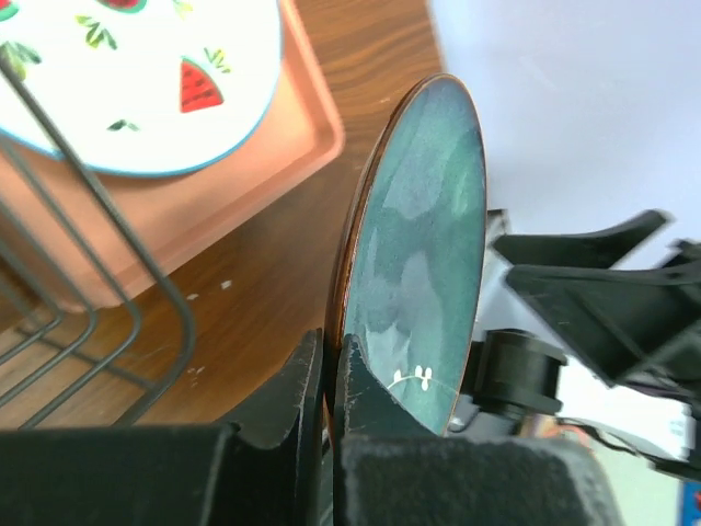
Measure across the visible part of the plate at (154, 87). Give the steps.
Physical span ≈ 13.8 cm
Edge pixels: (29, 88), (274, 88)
Apparent span = 274 - 29 = 245 px
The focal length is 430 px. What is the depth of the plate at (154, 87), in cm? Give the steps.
Depth = focal length · physical span / apparent span = 430 · 13.8 / 245 = 24.2 cm
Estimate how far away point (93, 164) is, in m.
0.210
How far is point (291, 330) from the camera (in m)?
0.360
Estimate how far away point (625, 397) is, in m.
0.446
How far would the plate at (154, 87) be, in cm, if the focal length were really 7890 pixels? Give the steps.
Depth = focal length · physical span / apparent span = 7890 · 13.8 / 245 = 444.4 cm
